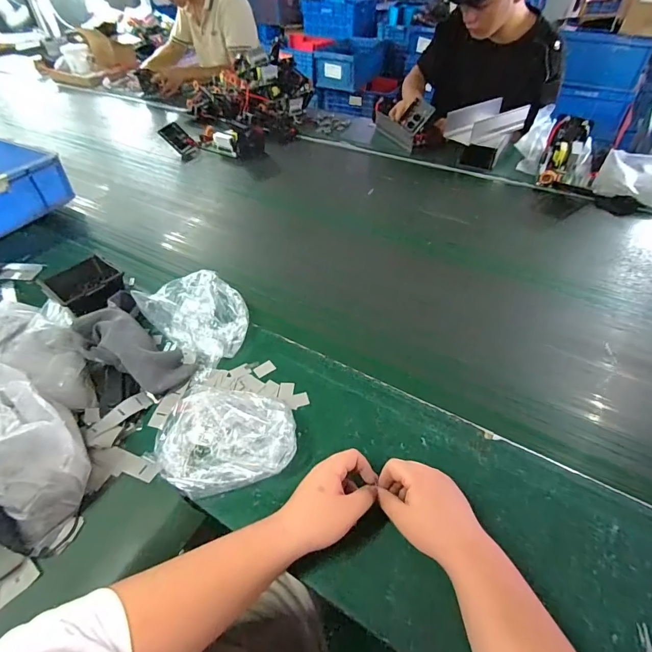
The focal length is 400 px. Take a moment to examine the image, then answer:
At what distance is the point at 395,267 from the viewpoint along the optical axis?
1.39m

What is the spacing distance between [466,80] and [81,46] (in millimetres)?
2015

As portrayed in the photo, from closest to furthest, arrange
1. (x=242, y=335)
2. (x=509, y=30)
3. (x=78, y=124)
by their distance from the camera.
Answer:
(x=242, y=335) < (x=509, y=30) < (x=78, y=124)

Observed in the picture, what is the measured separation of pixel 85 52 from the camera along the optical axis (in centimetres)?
199.3

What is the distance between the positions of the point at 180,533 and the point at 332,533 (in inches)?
7.88

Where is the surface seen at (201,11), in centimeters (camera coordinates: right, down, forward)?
(-57.6, -145.0, 183.4)

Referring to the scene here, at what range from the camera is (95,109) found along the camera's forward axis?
2.09m

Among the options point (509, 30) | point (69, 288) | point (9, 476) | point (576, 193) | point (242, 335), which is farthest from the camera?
point (509, 30)

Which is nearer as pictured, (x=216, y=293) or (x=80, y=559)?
(x=80, y=559)

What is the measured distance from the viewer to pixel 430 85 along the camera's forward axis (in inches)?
57.22

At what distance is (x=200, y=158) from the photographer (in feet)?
4.27

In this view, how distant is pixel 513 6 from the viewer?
1.14m

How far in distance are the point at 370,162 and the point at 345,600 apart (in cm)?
120.1

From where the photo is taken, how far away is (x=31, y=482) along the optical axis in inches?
17.80

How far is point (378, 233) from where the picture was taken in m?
1.36

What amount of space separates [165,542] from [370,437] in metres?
0.29

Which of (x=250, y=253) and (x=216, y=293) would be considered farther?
(x=250, y=253)

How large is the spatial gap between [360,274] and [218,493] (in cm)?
102.2

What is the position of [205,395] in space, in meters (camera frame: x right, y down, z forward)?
(-0.170, 0.098, 0.561)

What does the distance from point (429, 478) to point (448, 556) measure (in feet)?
0.25

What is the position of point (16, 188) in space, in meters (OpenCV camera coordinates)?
(-0.727, -0.323, 0.933)

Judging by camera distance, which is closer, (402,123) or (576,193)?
(576,193)

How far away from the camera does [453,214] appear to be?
1272 millimetres
